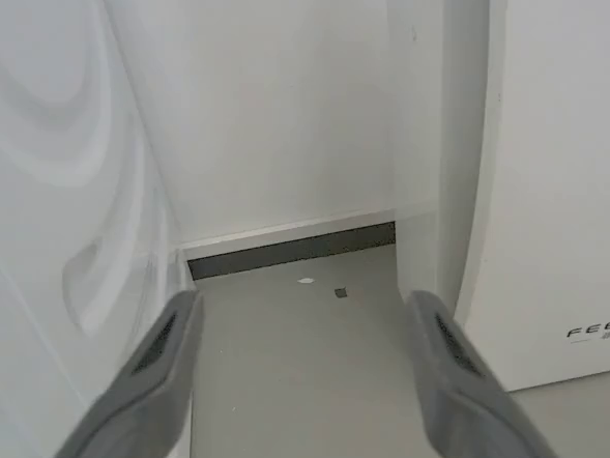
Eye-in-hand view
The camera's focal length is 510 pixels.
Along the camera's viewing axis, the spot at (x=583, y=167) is 0.396 meters out.
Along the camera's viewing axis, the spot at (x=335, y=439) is 0.557 meters out.
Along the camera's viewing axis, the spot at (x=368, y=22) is 0.663 meters out.
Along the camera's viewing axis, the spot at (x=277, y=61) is 0.672 meters out.
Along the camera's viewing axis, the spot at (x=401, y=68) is 0.495 meters out.
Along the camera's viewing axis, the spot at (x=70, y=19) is 0.460 meters out.
